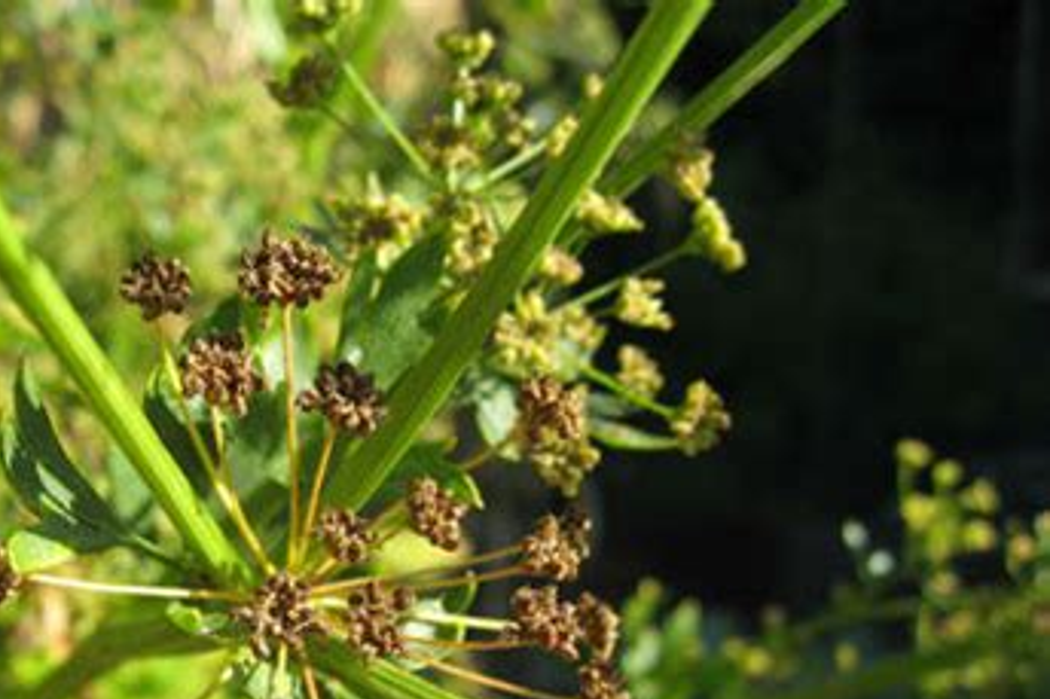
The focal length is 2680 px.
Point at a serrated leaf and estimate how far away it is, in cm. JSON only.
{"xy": [392, 309], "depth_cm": 30.4}
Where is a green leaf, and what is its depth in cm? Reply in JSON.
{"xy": [53, 477], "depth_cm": 29.3}
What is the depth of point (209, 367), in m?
0.280
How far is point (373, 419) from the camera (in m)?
0.285
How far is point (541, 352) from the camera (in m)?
0.311
